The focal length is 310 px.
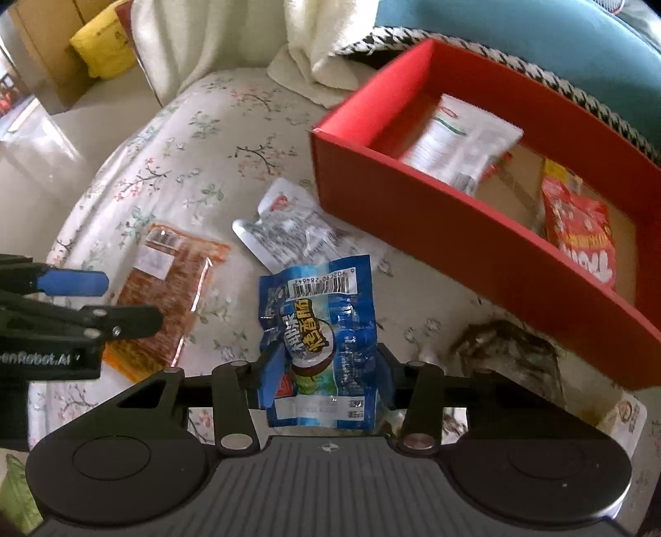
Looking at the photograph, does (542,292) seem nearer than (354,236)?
Yes

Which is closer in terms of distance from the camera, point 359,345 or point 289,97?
point 359,345

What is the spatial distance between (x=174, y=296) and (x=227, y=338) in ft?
0.148

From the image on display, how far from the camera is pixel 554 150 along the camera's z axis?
211mm

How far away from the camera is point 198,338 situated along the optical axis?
0.178 m

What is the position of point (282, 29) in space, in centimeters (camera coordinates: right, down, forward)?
(-5.2, -27.0, 25.0)

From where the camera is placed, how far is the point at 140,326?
5.38 inches

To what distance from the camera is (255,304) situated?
0.185 metres

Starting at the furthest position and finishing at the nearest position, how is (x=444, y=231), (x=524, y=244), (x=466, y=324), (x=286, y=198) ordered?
1. (x=286, y=198)
2. (x=466, y=324)
3. (x=444, y=231)
4. (x=524, y=244)

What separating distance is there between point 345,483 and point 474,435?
30mm

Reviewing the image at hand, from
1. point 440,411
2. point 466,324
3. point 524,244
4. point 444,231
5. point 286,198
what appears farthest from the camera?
point 286,198

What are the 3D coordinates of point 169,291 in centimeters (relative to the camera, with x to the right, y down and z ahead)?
(-10.4, 0.8, 18.1)

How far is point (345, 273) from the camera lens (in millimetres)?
146

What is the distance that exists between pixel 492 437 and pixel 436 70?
29.2 cm

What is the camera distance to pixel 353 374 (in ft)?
0.419

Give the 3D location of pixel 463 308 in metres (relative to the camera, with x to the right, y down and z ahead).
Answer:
(0.081, 0.018, 0.176)

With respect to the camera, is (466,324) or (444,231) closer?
(444,231)

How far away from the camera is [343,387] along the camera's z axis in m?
0.126

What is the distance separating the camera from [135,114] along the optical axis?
777mm

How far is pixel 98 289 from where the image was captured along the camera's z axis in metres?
0.176

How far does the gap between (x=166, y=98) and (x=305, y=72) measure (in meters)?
0.271

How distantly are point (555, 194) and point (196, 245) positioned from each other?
257mm

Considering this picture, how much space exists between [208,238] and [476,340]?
7.22 inches
